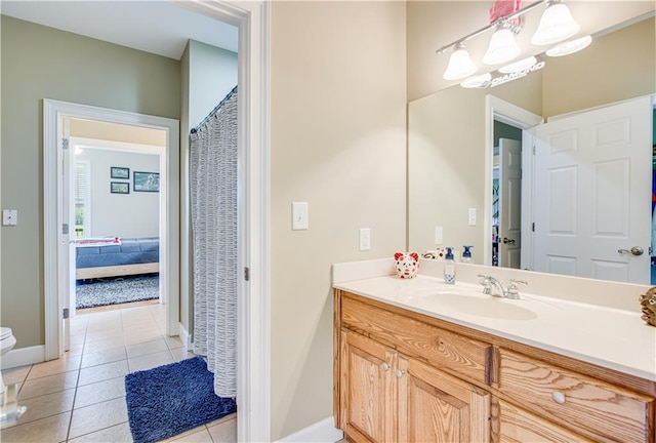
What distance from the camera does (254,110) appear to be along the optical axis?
1359 mm

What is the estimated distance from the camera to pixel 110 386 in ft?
6.95

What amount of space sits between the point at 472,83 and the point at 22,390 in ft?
11.2

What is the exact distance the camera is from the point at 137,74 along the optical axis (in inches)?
115

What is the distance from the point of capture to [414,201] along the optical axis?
1884 millimetres

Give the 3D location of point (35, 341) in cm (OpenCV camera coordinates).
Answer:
(-238, 98, 248)

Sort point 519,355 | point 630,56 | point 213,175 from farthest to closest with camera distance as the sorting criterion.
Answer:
point 213,175 → point 630,56 → point 519,355

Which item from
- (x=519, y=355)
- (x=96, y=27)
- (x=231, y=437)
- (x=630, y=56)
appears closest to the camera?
(x=519, y=355)

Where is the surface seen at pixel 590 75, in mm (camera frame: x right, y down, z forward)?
(1060, -589, 1233)

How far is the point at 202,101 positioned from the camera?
2.82 metres

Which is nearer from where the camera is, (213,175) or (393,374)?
(393,374)

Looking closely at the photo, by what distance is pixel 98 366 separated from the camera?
2408 millimetres

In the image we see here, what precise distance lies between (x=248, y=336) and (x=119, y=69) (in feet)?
9.48

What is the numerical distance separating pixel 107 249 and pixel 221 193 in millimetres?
4361

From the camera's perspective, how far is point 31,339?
2471mm

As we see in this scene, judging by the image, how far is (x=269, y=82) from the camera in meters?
1.39

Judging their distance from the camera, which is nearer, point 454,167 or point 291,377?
point 291,377

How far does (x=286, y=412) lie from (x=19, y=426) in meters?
1.57

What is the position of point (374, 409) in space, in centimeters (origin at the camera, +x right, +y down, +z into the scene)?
(21, 84, 137)

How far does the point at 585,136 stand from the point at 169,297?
3.33 meters

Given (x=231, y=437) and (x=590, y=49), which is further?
(x=231, y=437)

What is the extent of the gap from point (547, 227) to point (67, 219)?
11.8 feet

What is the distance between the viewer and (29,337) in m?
2.46
